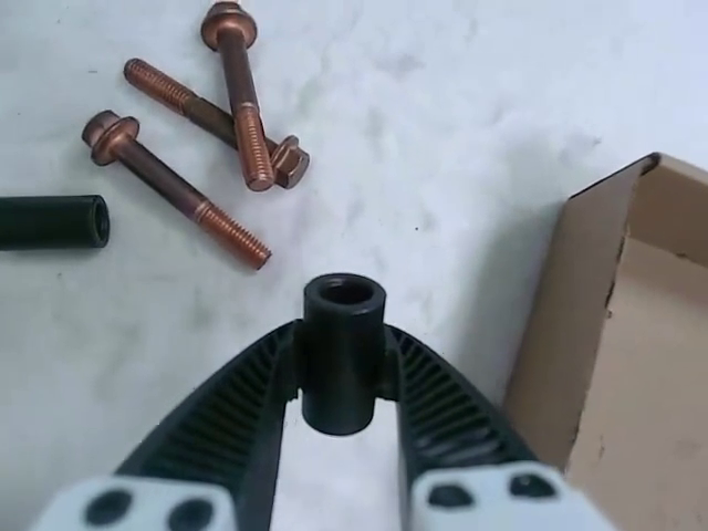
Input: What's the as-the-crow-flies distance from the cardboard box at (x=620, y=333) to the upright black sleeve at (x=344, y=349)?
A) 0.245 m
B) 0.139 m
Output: B) 0.139 m
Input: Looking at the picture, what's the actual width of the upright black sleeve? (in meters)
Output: 0.020 m
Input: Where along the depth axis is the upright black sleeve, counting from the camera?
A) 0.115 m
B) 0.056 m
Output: A) 0.115 m
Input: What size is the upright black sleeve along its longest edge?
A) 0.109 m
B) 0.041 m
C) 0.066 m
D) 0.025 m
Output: B) 0.041 m
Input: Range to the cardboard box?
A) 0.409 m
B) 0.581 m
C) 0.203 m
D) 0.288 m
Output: C) 0.203 m
